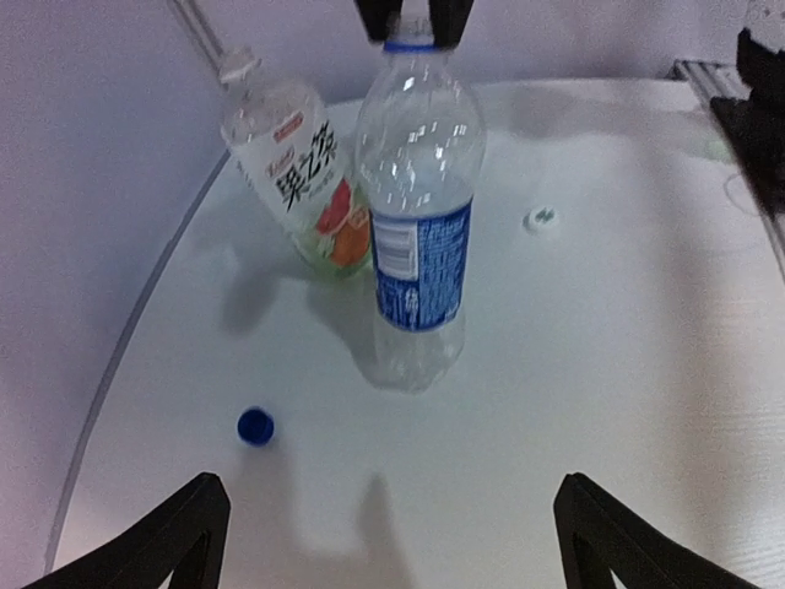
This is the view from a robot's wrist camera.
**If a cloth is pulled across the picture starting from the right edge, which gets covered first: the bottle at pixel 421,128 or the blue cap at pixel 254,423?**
the bottle

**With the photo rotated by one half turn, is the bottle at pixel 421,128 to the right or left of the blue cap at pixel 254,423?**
left

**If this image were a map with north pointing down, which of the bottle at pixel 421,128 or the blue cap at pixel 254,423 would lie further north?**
the blue cap

